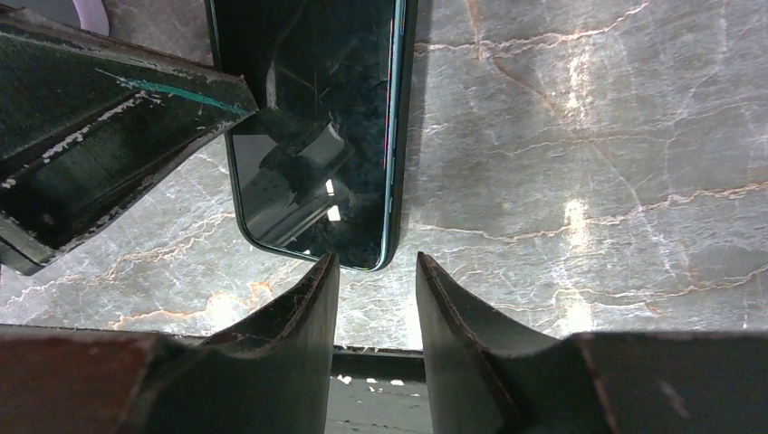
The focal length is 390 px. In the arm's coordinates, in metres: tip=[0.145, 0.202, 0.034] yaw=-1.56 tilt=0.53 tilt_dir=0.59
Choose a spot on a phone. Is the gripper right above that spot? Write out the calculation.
Phone: at (317, 136)
Spot straight below the gripper: (391, 240)
Offset right in the picture ≈ -0.030 m
Offset up in the picture ≈ 0.043 m
Picture right, in the arm's axes = (cos(yaw), sin(yaw)) = (cos(-1.56), sin(-1.56)) = (0.011, -1.000)
Picture up, in the arm's axes = (-sin(yaw), cos(yaw)) = (1.000, 0.011)
Move = offset right × picture right + offset up × picture up = -0.030 × (0.011, -1.000) + 0.043 × (1.000, 0.011) = (0.043, 0.030) m
Target = tip + move = (0.145, 0.202) + (0.043, 0.030) = (0.188, 0.232) m
Distance to move = √(0.043² + 0.030²) = 0.052 m
Lined up (within 0.02 m)? 0.052 ≥ 0.02, so no
